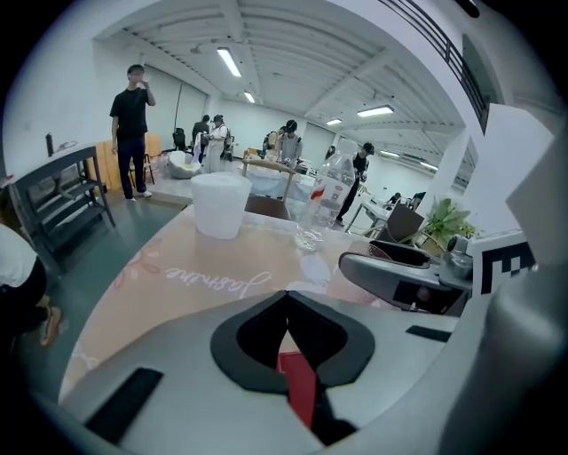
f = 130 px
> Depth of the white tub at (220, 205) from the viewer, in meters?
0.214 m
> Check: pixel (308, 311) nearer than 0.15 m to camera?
yes
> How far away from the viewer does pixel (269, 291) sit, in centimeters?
18.3 cm
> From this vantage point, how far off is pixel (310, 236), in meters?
0.264 m
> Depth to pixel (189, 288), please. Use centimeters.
14.8 cm
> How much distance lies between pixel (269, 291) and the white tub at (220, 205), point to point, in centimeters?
15.9 cm
